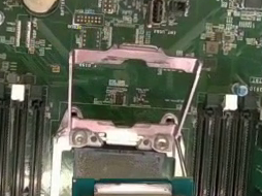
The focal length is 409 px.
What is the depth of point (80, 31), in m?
0.23
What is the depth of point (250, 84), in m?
0.24
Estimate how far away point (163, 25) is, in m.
0.24
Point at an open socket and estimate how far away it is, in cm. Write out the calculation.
Location: (121, 160)
Endpoints: (73, 163), (173, 163)
Size in the image = 173 − 73 = 100 px
Physical size ≈ 5.8 cm
Distance from the camera = focal length × physical size / size in the image = 409 × 5.8 / 100 = 23.7 cm
